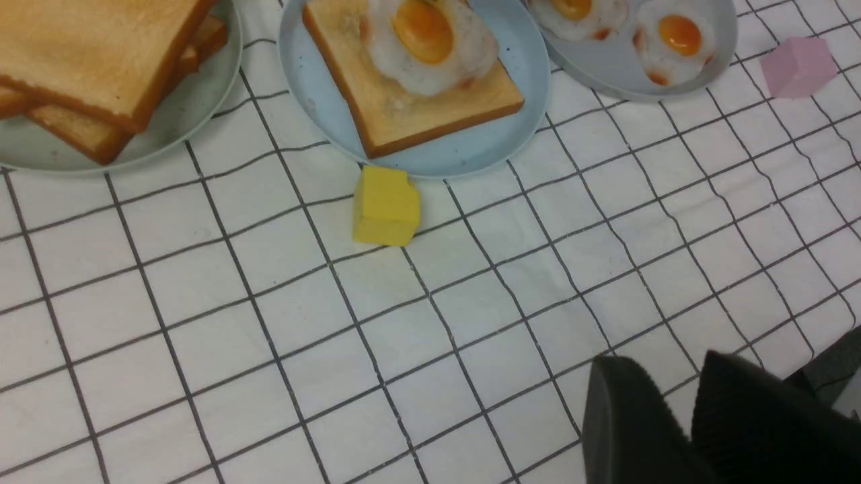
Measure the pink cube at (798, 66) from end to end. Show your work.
Physical size ≈ 5.3 cm
Opposite edges: (788, 39), (809, 95)
Size in the image = √((809 - 788)² + (95 - 39)²) = 60 px
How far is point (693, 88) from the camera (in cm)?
48.4
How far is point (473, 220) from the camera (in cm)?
41.1
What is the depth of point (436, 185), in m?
0.411
